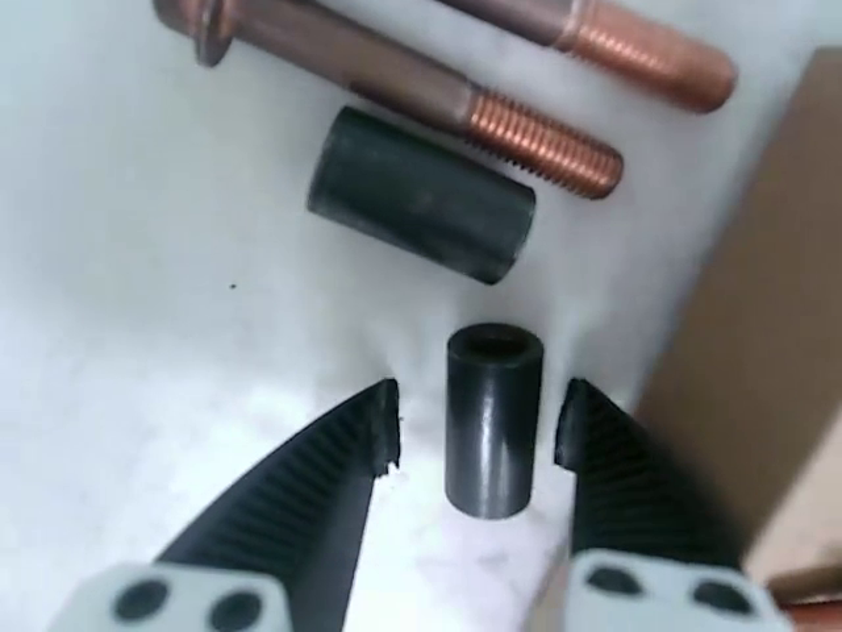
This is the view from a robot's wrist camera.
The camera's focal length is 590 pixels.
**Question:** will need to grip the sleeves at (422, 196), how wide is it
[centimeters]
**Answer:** 2.1 cm

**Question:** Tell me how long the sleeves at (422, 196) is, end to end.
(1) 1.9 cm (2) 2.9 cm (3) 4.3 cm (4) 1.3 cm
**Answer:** 3

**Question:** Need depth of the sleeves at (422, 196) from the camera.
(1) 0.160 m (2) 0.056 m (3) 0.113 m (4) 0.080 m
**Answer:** 3

